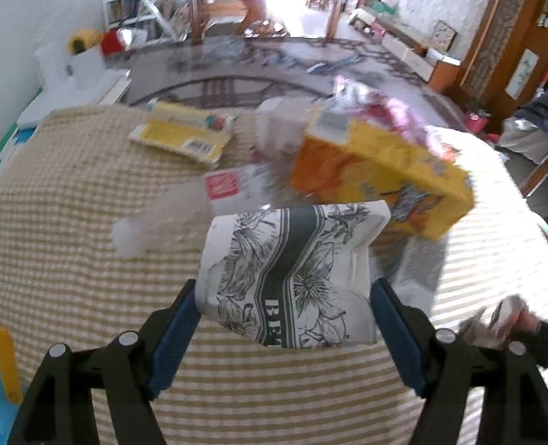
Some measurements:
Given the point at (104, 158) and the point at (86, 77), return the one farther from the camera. the point at (86, 77)
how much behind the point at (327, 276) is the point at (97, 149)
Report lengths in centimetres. 16.3cm
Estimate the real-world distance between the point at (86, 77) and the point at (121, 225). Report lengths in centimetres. 31.7cm
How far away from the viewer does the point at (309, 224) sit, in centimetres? 11.1cm
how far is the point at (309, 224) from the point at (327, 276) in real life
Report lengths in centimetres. 2.3cm
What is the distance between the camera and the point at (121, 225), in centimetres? 20.0cm
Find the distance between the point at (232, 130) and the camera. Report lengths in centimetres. 27.0cm
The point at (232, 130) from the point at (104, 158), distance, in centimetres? 15.9cm
